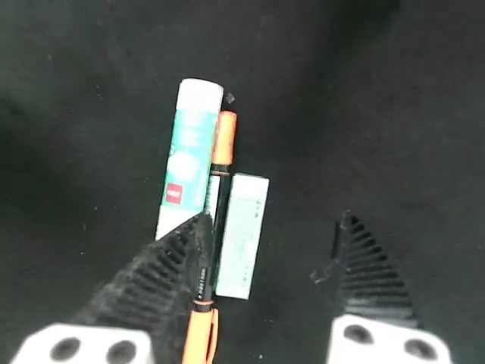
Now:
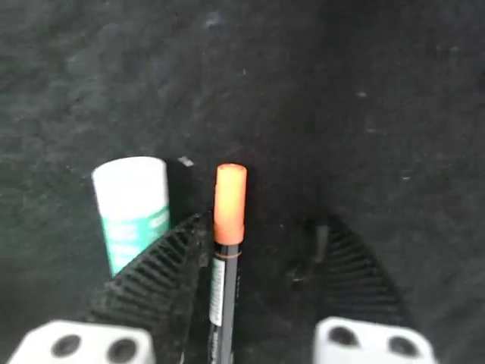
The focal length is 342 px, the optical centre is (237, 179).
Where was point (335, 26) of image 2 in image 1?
[324, 43]
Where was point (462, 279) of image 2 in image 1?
[386, 219]
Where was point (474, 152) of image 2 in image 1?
[392, 130]
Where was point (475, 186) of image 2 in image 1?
[393, 152]
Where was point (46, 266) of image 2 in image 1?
[103, 156]
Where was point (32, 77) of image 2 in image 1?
[149, 26]
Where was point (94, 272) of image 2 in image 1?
[138, 168]
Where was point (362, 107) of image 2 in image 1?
[334, 90]
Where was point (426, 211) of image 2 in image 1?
[365, 164]
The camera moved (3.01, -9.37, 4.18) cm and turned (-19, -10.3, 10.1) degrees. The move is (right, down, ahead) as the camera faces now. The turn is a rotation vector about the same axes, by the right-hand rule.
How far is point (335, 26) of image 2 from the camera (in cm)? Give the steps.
Same point in image 1: (324, 43)
Lens distortion: small
Without the rotation = (324, 43) rotated by (19, 10.3, -10.1) degrees = (378, -157)
Parallax in y = -157 - 26 = -183 px
Pixels from centre = -157 - 179 = -336 px
Depth = (focal length × move down - pixels from centre × move ahead) / parallax = (342 × (-9.37) - (-336) × 4.18) / (-183) = (-3204.54 - (-1404.48)) / (-183) = -1800.06 / (-183) = 9.8 cm
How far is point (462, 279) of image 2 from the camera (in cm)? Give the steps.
Same point in image 1: (386, 219)
Lens distortion: small
Without the rotation = (386, 219) rotated by (19, 10.3, -10.1) degrees = (468, 66)
Parallax in y = 66 - 279 = -213 px
Pixels from centre = 66 - 179 = -113 px
Depth = (focal length × move down - pixels from centre × move ahead) / parallax = (342 × (-9.37) - (-113) × 4.18) / (-213) = (-3204.54 - (-472.34)) / (-213) = -2732.2 / (-213) = 12.8 cm
